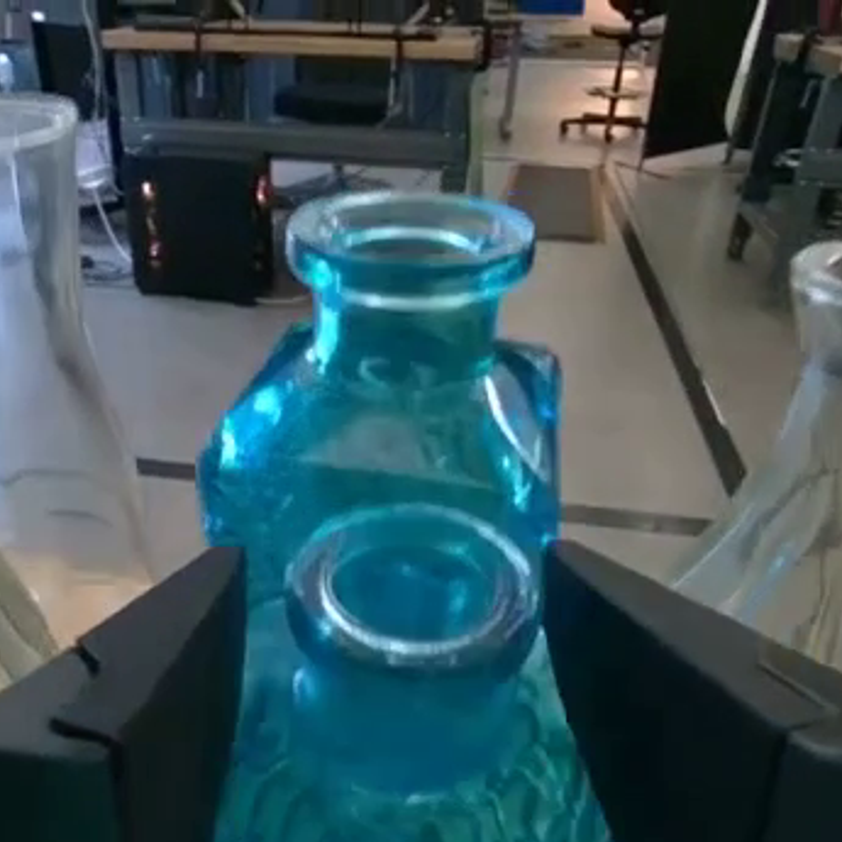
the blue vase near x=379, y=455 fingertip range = 0.03 meters.
